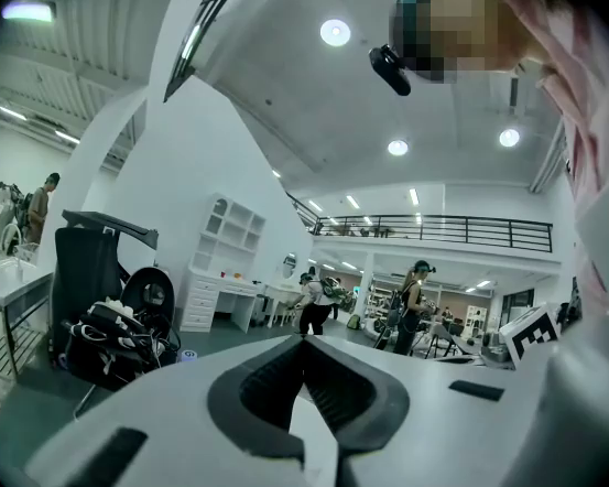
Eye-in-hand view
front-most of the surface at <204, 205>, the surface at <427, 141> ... the surface at <204, 205>
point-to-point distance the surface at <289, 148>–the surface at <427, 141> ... 4.51 m
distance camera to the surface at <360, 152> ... 5.01 m
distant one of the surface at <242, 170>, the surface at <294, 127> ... the surface at <294, 127>
